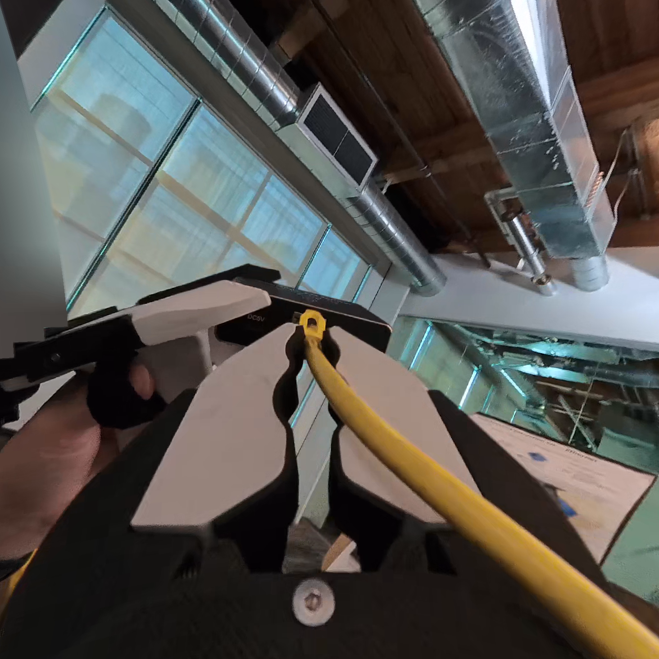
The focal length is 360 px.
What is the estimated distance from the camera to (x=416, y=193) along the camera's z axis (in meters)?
3.76

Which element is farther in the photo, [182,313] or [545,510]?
[182,313]

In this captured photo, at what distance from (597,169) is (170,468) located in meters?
2.77

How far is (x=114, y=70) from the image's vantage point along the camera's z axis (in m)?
2.54

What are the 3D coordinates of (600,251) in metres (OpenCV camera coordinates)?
(1.706, -0.486, 2.398)

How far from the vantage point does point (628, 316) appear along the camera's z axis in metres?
2.58

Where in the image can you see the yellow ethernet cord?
[416,465]

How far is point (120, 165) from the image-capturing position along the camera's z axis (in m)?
2.63

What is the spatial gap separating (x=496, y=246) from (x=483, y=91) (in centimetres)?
208.4

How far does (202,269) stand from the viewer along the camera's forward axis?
306.7cm

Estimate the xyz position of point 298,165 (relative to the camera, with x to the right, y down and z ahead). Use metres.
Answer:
(-0.297, -1.481, 3.385)

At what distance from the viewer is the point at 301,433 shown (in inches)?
151.34

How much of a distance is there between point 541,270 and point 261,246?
2.32 meters

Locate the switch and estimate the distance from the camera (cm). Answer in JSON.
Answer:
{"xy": [358, 321], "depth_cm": 16.7}

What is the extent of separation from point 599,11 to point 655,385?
3.36 meters

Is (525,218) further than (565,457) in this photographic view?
Yes

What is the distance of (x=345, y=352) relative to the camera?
0.11 meters

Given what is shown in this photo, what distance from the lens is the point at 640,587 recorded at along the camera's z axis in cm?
495.0

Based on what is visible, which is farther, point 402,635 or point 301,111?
point 301,111
